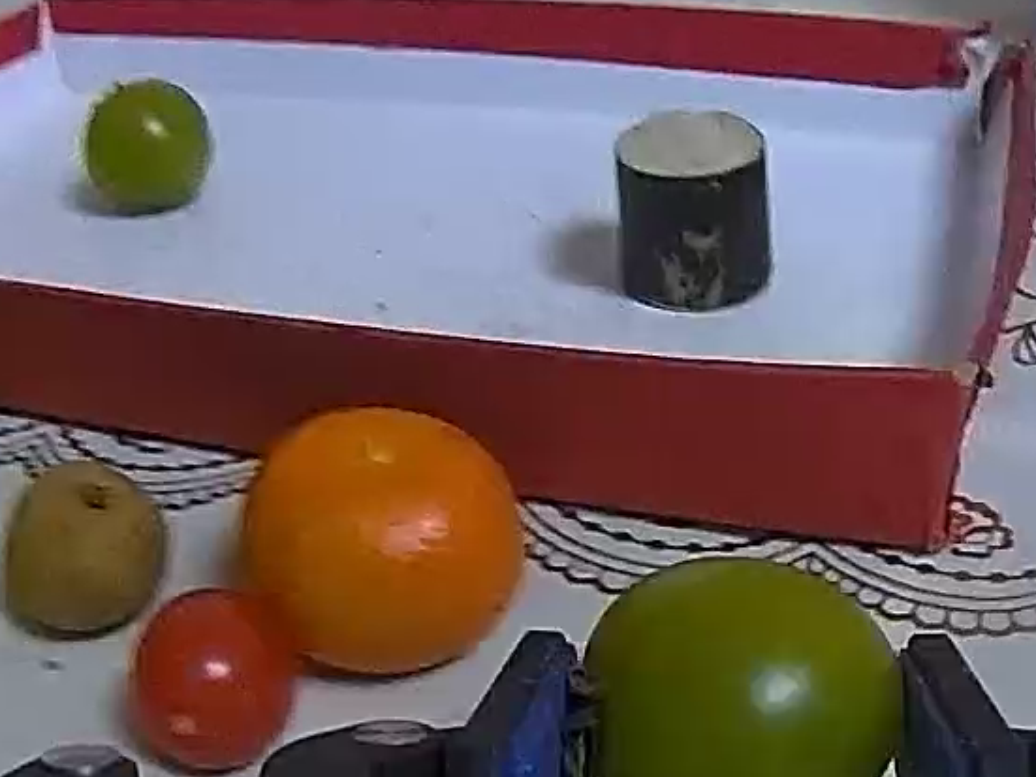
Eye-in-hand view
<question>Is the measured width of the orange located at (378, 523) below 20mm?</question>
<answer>No.</answer>
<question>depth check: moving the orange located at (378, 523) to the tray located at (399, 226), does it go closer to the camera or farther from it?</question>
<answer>Farther.</answer>
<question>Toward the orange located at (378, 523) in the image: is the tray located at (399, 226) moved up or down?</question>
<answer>Down.</answer>
